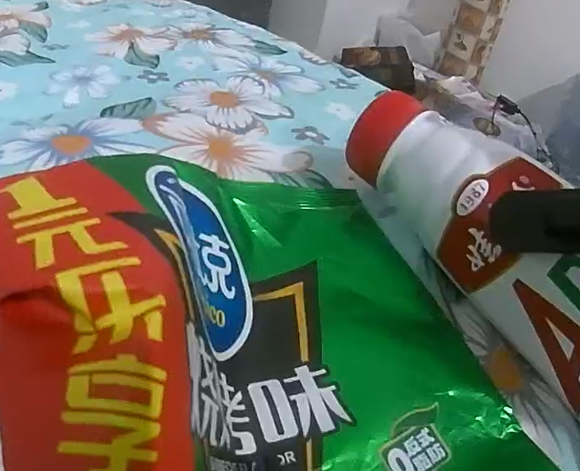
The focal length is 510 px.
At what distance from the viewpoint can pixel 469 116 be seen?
1522 mm

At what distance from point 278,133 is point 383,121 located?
7.1cm

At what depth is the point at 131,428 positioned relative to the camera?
0.075 m

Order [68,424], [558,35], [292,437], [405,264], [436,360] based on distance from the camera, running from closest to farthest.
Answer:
[68,424] → [292,437] → [436,360] → [405,264] → [558,35]

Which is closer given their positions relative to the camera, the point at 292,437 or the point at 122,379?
the point at 122,379

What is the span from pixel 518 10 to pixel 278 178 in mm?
1736

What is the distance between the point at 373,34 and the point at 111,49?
1636 millimetres

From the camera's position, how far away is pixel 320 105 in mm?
285

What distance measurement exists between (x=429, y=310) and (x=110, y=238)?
0.374ft

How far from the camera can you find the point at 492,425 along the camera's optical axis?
0.142 metres

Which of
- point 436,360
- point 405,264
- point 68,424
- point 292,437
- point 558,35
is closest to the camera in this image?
point 68,424

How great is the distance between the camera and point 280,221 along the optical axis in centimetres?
18.5

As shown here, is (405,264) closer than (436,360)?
No

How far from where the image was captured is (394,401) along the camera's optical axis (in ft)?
0.461

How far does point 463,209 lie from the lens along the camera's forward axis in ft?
0.537

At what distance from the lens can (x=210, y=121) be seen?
248mm

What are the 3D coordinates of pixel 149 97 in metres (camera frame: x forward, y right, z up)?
(0.259, -0.071, 0.076)

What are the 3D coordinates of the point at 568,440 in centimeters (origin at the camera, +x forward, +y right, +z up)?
(14.8, 10.0, -6.2)

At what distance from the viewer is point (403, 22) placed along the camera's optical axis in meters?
1.690

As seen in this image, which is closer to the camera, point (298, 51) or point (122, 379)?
point (122, 379)

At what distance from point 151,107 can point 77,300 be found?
0.189 metres

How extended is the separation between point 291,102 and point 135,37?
0.130 m

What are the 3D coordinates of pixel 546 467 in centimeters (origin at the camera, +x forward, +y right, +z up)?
(13.6, 8.6, -6.7)
